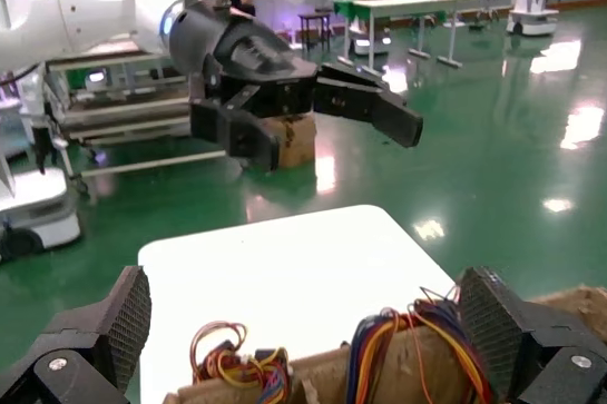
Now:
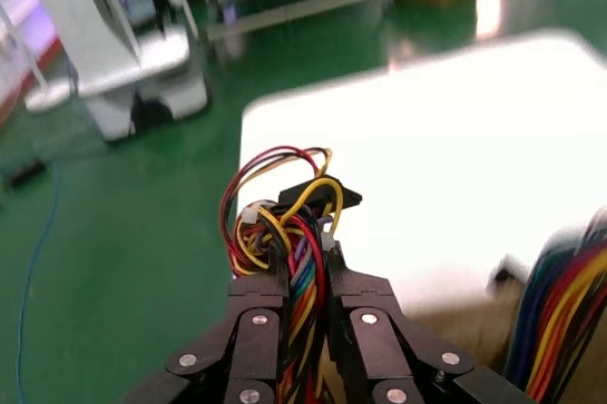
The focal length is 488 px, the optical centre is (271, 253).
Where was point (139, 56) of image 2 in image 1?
[14, 189]
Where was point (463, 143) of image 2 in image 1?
[313, 276]
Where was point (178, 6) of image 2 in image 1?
[60, 149]
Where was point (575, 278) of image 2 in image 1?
[372, 336]
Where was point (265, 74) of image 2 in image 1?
[136, 212]
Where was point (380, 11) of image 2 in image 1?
[239, 166]
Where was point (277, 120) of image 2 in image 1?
[168, 255]
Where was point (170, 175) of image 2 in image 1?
[37, 303]
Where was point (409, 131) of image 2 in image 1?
[273, 267]
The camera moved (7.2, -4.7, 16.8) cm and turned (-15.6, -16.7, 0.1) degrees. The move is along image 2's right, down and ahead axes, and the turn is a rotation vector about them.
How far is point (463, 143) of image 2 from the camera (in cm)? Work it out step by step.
In image 1: (313, 276)
Lens distortion: small
Without the rotation = (313, 276) rotated by (15.6, 16.7, -0.1) degrees = (468, 137)
Disparity in y = 137 - 143 = -6 px, too small to triangulate
Depth: about 69.4 cm
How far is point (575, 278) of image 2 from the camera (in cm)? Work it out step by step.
In image 1: (372, 336)
Lens distortion: small
Without the rotation = (372, 336) rotated by (15.6, 16.7, -0.1) degrees = (534, 203)
Disparity in y = 203 - 278 = -75 px
Pixels from centre = 203 - 253 = -50 px
Depth = (focal length * move down - pixels from centre * move ahead) / disparity = (488 * (-4.7) - (-50) * 16.8) / (-75) = (-2293.6 - (-840)) / (-75) = -1453.6 / (-75) = 19.4 cm
